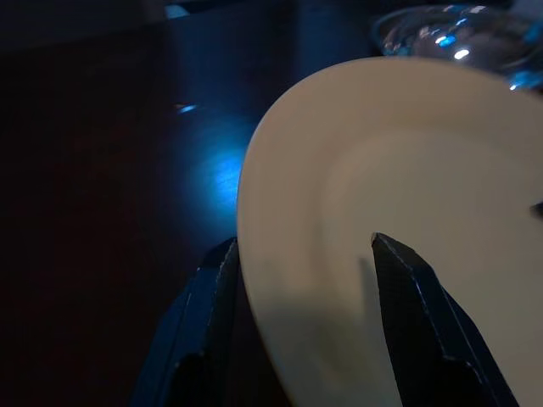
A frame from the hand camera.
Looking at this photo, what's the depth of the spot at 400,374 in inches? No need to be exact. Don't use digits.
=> Three inches
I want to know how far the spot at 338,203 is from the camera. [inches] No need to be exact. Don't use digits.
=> Six inches
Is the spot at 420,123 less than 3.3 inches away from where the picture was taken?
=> Nope
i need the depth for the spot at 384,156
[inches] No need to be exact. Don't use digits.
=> Seven inches
